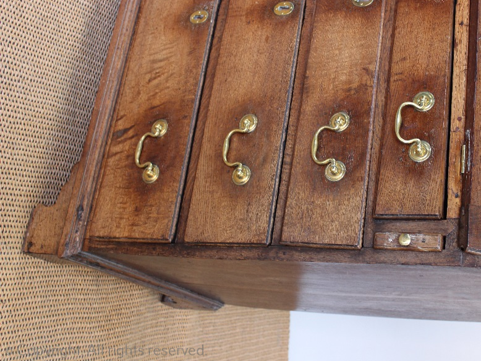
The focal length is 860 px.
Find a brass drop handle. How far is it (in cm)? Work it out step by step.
Pixel: (238, 166)
Endpoints: (235, 183), (245, 114)
Apparent size = √((245 - 235)² + (183 - 114)²) = 70 px
True size ≈ 10.5 cm
Distance = focal length · true size / apparent size = 860 · 10.5 / 70 = 129.0 cm
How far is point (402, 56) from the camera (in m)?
1.25
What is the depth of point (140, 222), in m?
1.36
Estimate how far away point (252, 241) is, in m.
1.25
